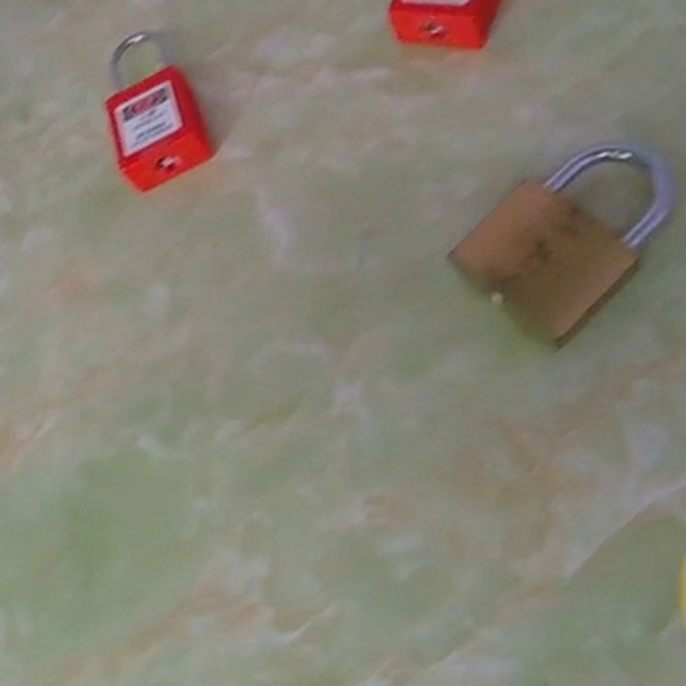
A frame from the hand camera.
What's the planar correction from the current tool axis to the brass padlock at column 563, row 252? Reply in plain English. Aligning the claw with the brass padlock at column 563, row 252 in the gripper's frame takes 9.5 centimeters right and 3.5 centimeters down.
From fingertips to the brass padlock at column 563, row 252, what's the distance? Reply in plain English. Distance from the claw tips to the brass padlock at column 563, row 252 is estimated at 19.5 centimeters.
